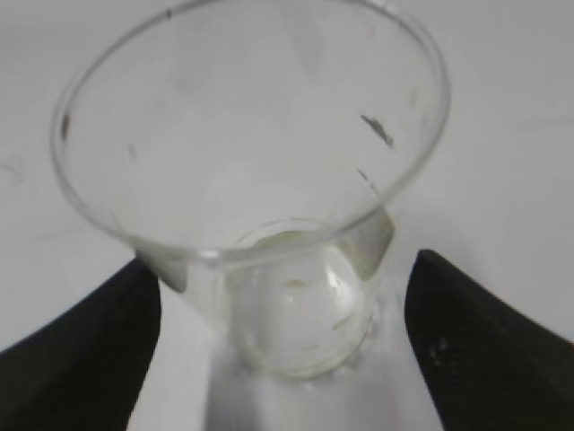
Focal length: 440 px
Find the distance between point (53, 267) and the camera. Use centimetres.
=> roughly 18 cm
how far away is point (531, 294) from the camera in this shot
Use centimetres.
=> roughly 17 cm
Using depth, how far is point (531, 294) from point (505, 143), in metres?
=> roughly 0.08 m
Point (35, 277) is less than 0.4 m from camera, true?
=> yes
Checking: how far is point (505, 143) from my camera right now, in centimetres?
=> roughly 21 cm
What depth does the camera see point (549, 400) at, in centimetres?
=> roughly 6 cm
